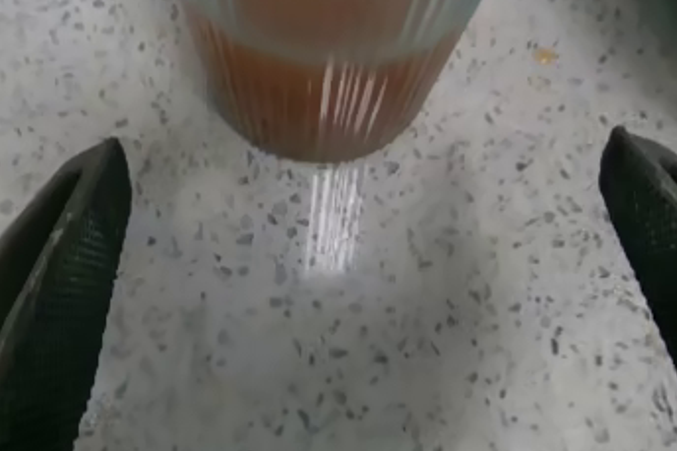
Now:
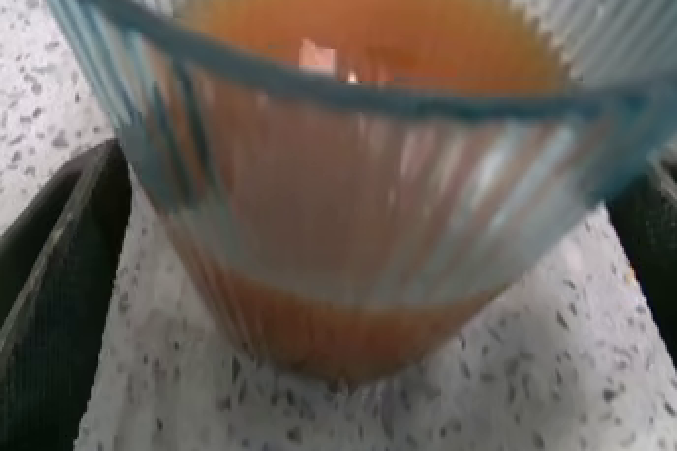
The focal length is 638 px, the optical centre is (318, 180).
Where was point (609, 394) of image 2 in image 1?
[520, 166]
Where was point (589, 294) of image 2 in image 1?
[510, 99]
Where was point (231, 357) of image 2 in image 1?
[245, 150]
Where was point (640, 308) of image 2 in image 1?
[548, 108]
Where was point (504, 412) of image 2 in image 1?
[445, 179]
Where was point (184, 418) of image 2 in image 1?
[214, 191]
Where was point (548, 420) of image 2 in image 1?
[476, 183]
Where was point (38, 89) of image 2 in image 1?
out of view
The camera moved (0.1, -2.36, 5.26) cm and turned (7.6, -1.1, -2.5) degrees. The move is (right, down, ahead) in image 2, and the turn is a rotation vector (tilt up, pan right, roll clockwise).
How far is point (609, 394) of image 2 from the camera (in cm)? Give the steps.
Same point in image 1: (520, 166)
Lens distortion: small
With the camera's turn undone = (520, 166) rotated by (-7.6, 1.1, 2.5) degrees = (534, 260)
Disparity in y = 260 - 394 = -134 px
Pixels from centre = 260 - 180 = 80 px
Depth = (focal length * move down - pixels from centre * move ahead) / disparity = (638 * (-2.36) - 80 * 5.26) / (-134) = (-1505.68 - 420.8) / (-134) = -1926.48 / (-134) = 14.4 cm
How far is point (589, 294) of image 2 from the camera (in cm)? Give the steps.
Same point in image 1: (510, 99)
Lens distortion: small
With the camera's turn undone = (510, 99) rotated by (-7.6, 1.1, 2.5) degrees = (524, 192)
Disparity in y = 192 - 294 = -102 px
Pixels from centre = 192 - 180 = 12 px
Depth = (focal length * move down - pixels from centre * move ahead) / disparity = (638 * (-2.36) - 12 * 5.26) / (-102) = (-1505.68 - 63.12) / (-102) = -1568.8 / (-102) = 15.4 cm
